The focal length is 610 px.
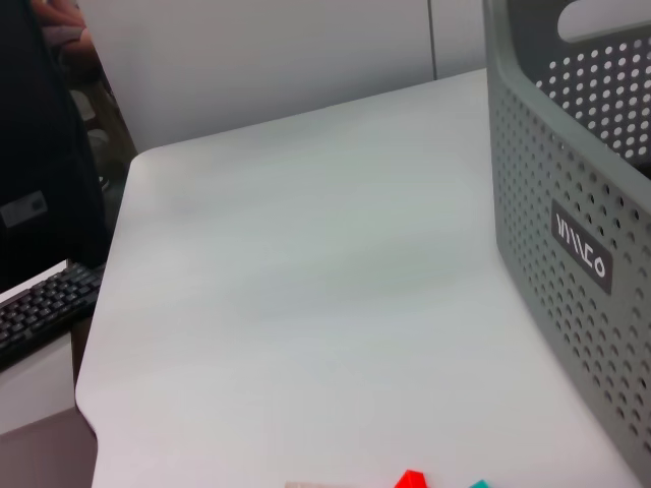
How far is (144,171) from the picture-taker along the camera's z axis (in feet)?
2.219

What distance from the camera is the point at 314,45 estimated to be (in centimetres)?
71.8

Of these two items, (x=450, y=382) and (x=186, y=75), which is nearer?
(x=450, y=382)

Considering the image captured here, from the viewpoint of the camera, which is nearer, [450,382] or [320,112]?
[450,382]

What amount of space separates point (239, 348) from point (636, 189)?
27.0 centimetres

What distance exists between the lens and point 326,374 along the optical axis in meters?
0.379

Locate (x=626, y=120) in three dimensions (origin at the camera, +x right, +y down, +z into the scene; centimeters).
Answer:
(20.8, -9.0, 44.1)

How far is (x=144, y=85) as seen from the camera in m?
0.731

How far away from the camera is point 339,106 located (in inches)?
28.49

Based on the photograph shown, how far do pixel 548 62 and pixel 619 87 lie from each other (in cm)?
6.0

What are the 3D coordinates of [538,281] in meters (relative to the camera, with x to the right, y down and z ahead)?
(0.116, 0.019, 0.347)

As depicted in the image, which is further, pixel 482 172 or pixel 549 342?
pixel 482 172

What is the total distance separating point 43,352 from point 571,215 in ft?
2.304

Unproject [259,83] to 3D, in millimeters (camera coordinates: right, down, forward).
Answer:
(-86, -196, 739)

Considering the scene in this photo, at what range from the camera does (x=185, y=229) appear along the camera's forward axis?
0.558 m

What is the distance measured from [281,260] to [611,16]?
0.524 meters

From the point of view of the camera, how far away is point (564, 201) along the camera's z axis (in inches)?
11.28

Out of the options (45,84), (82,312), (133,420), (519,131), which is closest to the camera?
(519,131)

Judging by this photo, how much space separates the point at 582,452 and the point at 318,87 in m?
0.549

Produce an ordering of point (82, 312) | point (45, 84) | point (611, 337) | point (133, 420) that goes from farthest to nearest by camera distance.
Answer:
point (82, 312) > point (45, 84) > point (133, 420) > point (611, 337)

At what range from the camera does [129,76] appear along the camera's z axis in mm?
724

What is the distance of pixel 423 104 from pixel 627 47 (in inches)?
11.07

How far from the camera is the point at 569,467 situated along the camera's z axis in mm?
300
